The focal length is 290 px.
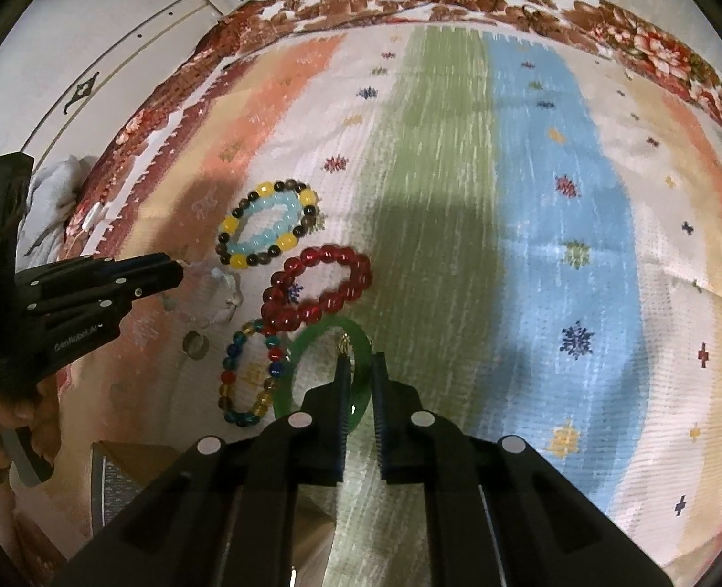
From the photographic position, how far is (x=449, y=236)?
0.18m

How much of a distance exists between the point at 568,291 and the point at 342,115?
255 millimetres

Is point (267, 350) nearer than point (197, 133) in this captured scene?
Yes

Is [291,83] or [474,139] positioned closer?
[474,139]

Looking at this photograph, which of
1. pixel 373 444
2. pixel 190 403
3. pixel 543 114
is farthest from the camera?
pixel 543 114

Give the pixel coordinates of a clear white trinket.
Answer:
(226, 294)

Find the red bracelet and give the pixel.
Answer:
[314, 287]

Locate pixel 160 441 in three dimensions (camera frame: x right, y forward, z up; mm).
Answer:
(-156, 167, -115)

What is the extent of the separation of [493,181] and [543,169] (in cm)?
4.9

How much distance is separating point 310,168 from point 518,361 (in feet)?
0.71

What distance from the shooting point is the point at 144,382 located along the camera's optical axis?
7.33 inches

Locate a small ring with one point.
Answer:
[195, 342]

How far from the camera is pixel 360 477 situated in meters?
0.14

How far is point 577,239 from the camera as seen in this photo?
0.520 ft

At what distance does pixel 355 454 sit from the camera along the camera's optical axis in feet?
0.48

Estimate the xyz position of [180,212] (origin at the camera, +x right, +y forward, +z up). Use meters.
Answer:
(-0.191, 0.260, 0.085)

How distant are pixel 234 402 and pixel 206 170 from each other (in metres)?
0.25

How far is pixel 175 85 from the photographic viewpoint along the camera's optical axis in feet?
1.51

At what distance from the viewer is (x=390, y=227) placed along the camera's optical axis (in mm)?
196

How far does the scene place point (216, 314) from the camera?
0.20 meters
